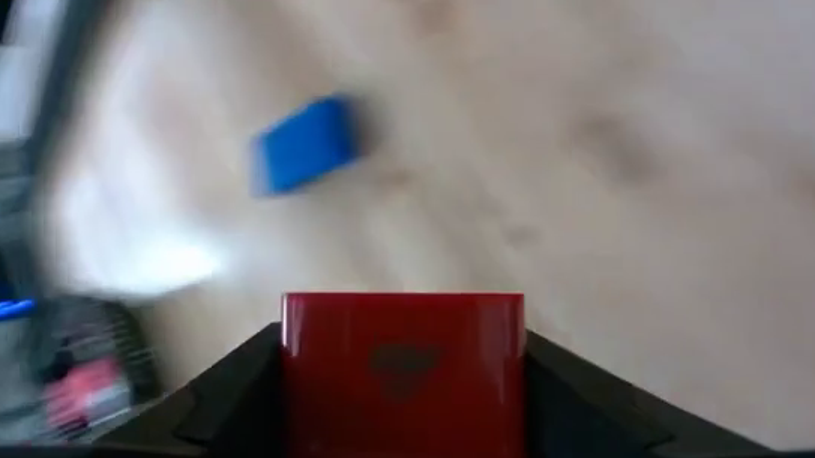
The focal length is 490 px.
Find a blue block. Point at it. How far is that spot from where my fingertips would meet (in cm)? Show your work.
Where the fingertips would meet: pixel (403, 354), depth ≈ 11.0 cm
Blue block: pixel (303, 144), depth ≈ 24.7 cm
Forward = object depth - fingertip depth = 24.7 - 11.0 = 13.7 cm
Right of the fingertips ≈ -3.8 cm
Down from the fingertips ≈ -8.2 cm
Straight-line distance = sqrt(forward^2 + right^2 + down^2) = sqrt(13.7^2 + (-3.8)^2 + (-8.2)^2) = 16.4 cm
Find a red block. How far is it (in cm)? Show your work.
Location: (401, 400)
Edge pixels: (287, 414), (524, 414)
Span in the image = 524 - 287 = 237 px
Actual span ≈ 4.0 cm
Distance = focal length * actual span / span in the image = 490 * 4.0 / 237 = 8.3 cm
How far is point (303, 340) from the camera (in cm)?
8.4
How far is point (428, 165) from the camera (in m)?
0.219
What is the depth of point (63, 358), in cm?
41.8
